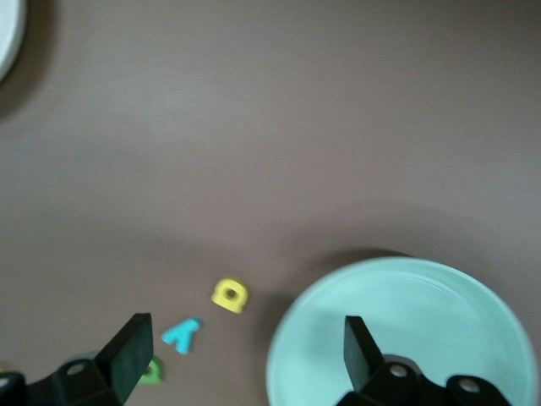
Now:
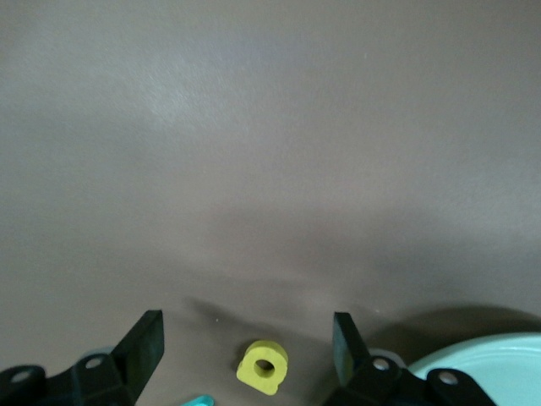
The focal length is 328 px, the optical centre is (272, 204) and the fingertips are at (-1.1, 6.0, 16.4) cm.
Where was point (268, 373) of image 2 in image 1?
[233, 297]
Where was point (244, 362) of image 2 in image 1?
[216, 290]
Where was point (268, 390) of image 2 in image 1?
[235, 310]
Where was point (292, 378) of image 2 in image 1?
[251, 303]
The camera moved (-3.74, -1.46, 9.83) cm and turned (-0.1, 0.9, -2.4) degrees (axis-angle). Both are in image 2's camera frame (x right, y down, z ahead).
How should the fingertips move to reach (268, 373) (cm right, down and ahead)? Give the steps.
In image 1: (233, 297)
Lens distortion: small
Without the rotation = (233, 297) rotated by (0.1, -0.9, 2.4) degrees = (224, 295)
Shift in y = 295 − 373 = -78 px
Pixels from centre = 295 − 204 = 91 px
Depth = (focal length × move down − pixels from centre × move ahead) / shift = (328 × (-1.46) − 91 × 9.83) / (-78) = (-478.88 − 894.53) / (-78) = -1373.41 / (-78) = 17.6 cm
Right of the camera = (x − centre x) × depth / focal length = (268 − 272) × 17.6 / 328 = -0.2 cm
Down from the camera = (y − centre y) × depth / focal length = (373 − 204) × 17.6 / 328 = 9.1 cm
From the fingertips = (right, down, depth) − fingertips = (-0.2, 9.1, 17.6) − (-1.1, 6.0, 16.4) = (0.9, 3.1, 1.2) cm
Between the fingers? no
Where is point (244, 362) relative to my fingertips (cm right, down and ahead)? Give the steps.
In image 1: (216, 290)
Lens distortion: small
Without the rotation = (216, 290) rotated by (0.1, -0.9, 2.4) degrees = (207, 287)
Shift in y = 287 − 362 = -75 px
Pixels from centre = 287 − 204 = 83 px
Depth = (focal length × move down − pixels from centre × move ahead) / shift = (328 × (-1.46) − 83 × 9.83) / (-75) = (-478.88 − 815.89) / (-75) = -1294.77 / (-75) = 17.3 cm
Right of the camera = (x − centre x) × depth / focal length = (244 − 272) × 17.3 / 328 = -1.5 cm
Down from the camera = (y − centre y) × depth / focal length = (362 − 204) × 17.3 / 328 = 8.3 cm
From the fingertips = (right, down, depth) − fingertips = (-1.5, 8.3, 17.3) − (-1.1, 6.0, 16.4) = (-0.4, 2.3, 0.9) cm
Between the fingers? no
